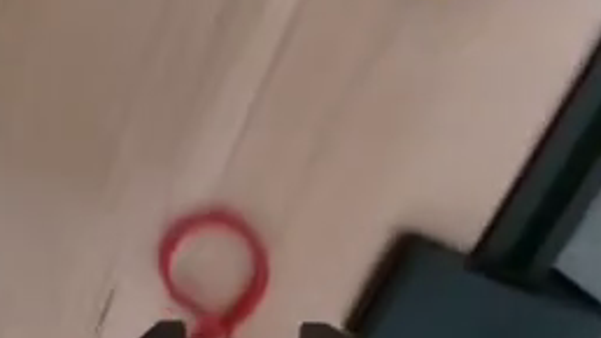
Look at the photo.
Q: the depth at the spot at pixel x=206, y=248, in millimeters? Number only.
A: 138
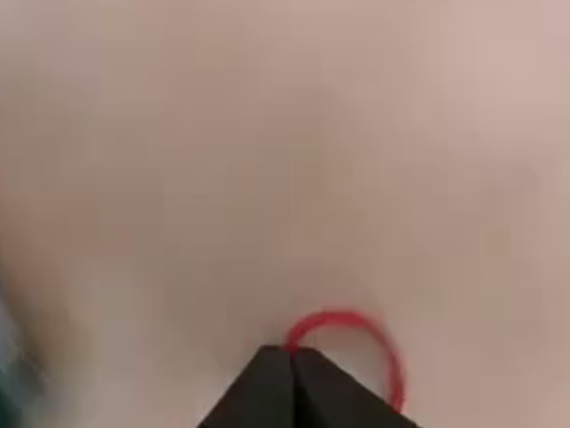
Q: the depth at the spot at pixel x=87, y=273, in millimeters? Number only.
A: 106
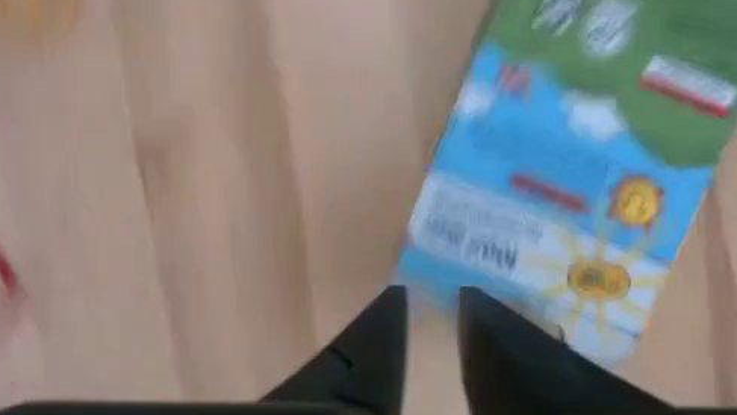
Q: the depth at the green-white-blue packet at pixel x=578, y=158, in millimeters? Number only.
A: 126
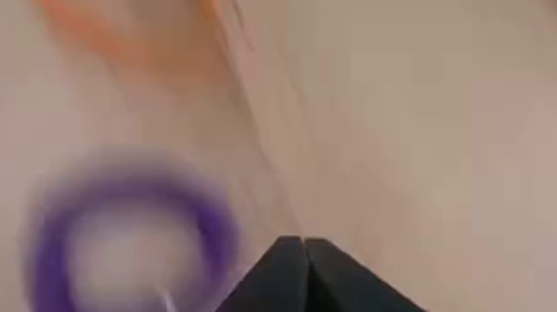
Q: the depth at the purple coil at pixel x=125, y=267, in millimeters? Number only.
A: 154
